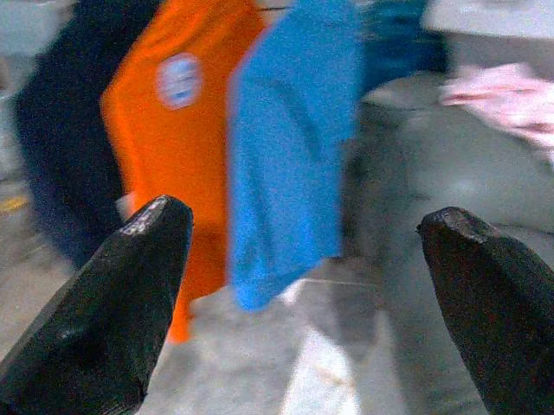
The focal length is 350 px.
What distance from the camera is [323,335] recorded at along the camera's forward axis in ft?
2.986

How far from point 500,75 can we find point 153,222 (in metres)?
0.719

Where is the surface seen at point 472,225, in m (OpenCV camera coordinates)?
(0.046, 0.005, 0.083)

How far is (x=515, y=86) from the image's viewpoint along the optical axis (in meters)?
0.581

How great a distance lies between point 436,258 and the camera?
9.3 cm

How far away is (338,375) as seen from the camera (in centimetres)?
83.9

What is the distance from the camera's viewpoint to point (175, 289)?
0.085 metres

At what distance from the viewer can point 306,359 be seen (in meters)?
0.869

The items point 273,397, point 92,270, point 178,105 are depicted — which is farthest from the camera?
point 273,397

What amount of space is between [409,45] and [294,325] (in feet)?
2.576

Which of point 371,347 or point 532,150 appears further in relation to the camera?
point 371,347

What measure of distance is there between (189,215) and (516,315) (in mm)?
76

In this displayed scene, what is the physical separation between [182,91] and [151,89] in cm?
4.8

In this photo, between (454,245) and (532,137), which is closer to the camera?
(454,245)

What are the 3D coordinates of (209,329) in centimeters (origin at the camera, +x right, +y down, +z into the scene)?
(-17.9, 33.8, 93.8)

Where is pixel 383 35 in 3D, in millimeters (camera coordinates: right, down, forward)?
(269, -425, 890)

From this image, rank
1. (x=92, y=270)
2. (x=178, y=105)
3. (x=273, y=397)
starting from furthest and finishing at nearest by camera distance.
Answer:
(x=273, y=397) > (x=178, y=105) > (x=92, y=270)

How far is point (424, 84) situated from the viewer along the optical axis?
0.775 meters

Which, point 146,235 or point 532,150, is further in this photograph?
point 532,150

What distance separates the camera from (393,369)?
33.32 inches

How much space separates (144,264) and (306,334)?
913mm

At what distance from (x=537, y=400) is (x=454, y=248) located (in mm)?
32

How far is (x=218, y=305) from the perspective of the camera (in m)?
0.994
